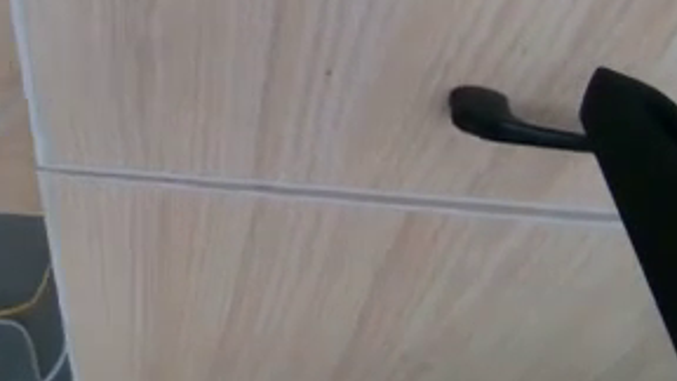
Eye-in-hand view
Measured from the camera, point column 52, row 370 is 101.4 cm away.
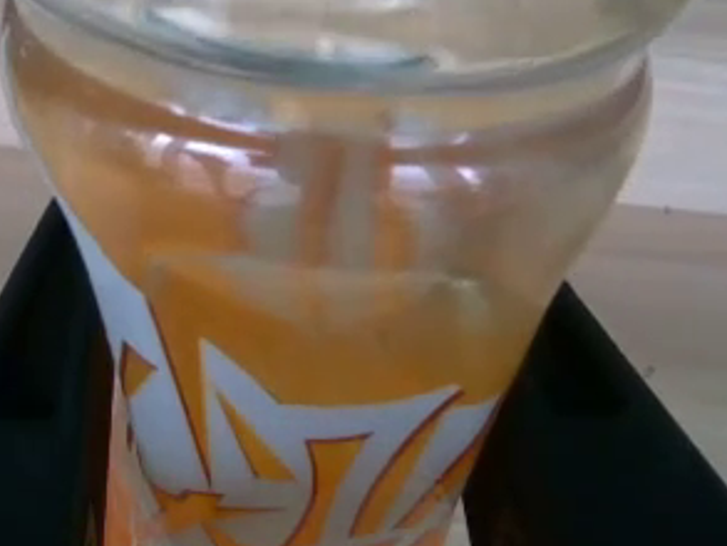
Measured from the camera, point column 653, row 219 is 49.2 cm away.
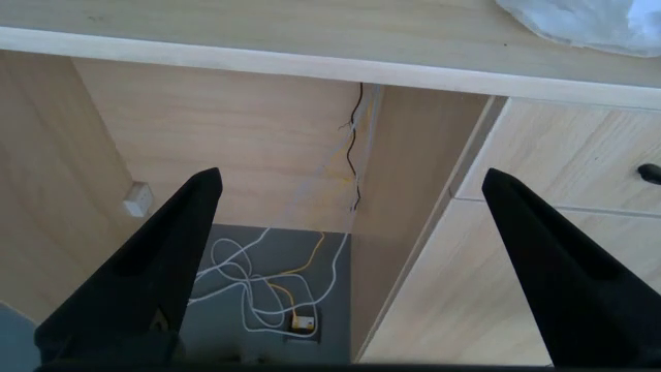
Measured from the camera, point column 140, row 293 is 7.5 cm away.
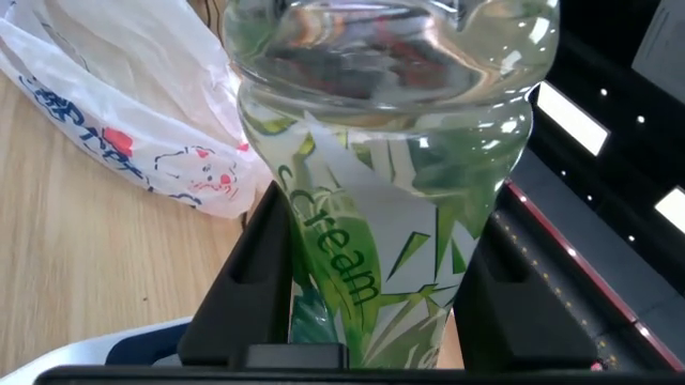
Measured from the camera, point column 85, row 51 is 33.2 cm away.
